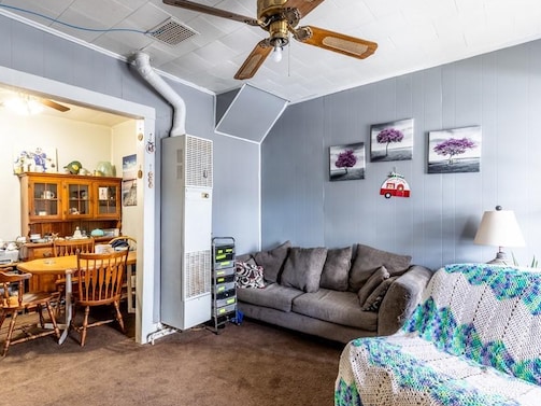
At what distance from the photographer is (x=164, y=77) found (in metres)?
3.34

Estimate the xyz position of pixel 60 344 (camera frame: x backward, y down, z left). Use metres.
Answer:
(-2.92, 1.34, 2.00)

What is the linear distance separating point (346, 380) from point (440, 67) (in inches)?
120

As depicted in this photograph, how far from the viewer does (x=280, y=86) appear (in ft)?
12.4

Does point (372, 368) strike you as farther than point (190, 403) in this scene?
No

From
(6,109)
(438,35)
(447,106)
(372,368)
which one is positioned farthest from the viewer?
(6,109)

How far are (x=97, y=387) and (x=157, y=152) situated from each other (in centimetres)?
213

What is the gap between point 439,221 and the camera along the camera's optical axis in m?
3.32

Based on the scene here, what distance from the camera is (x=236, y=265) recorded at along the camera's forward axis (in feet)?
12.3

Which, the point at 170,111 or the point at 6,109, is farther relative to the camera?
the point at 6,109

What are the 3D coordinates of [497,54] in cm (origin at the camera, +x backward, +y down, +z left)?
(-307, -132, -201)

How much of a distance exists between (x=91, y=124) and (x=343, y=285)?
180 inches

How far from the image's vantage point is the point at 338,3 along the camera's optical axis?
89.7 inches

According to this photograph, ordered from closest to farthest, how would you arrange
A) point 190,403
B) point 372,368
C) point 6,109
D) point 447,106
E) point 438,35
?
point 372,368
point 190,403
point 438,35
point 447,106
point 6,109

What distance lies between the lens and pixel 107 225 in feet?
17.1

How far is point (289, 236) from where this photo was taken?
4.28m

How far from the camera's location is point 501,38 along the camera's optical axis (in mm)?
2905

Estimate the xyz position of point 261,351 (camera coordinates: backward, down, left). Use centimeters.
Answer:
(-291, 135, 9)

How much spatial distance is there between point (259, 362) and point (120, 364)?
1167 millimetres

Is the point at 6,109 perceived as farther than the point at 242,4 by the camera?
Yes

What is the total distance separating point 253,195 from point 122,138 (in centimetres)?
256

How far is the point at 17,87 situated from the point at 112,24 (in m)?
0.84

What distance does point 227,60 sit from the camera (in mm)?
3075
